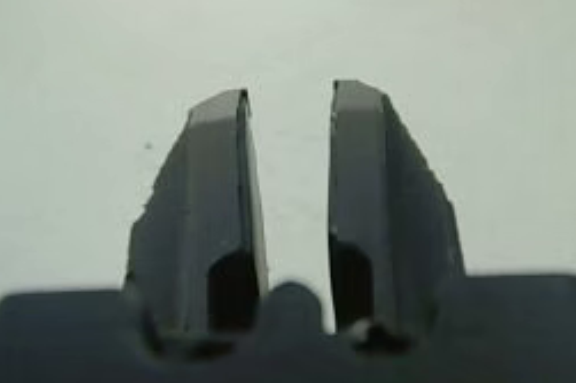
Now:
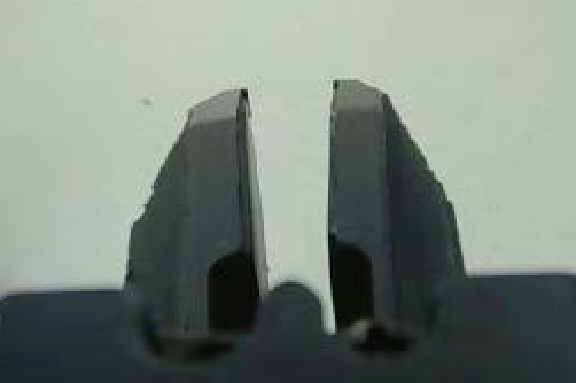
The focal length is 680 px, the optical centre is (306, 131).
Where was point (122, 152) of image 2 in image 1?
[122, 198]
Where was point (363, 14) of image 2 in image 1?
[359, 52]
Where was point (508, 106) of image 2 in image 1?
[503, 150]
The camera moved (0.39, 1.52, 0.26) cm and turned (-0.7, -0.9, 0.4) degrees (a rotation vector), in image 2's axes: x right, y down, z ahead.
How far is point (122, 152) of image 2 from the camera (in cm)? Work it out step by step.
In image 1: (122, 198)
Lens distortion: small
Corrected for the turn = (122, 198) rotated by (0.7, 0.9, -0.4) degrees = (134, 191)
Parallax in y = 191 - 152 = 39 px
Pixels from centre = 191 - 131 = 60 px
Depth = (focal length * move down - pixels from centre * move ahead) / parallax = (680 * 1.52 - 60 * 0.26) / 39 = (1033.6 - 15.6) / 39 = 1018 / 39 = 26.1 cm
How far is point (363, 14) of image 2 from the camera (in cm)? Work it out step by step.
In image 1: (359, 52)
Lens distortion: small
Corrected for the turn = (359, 52) rotated by (0.7, 0.9, -0.4) degrees = (369, 43)
Parallax in y = 43 - 14 = 29 px
Pixels from centre = 43 - 131 = -88 px
Depth = (focal length * move down - pixels from centre * move ahead) / parallax = (680 * 1.52 - (-88) * 0.26) / 29 = (1033.6 - (-22.88)) / 29 = 1056.48 / 29 = 36.4 cm
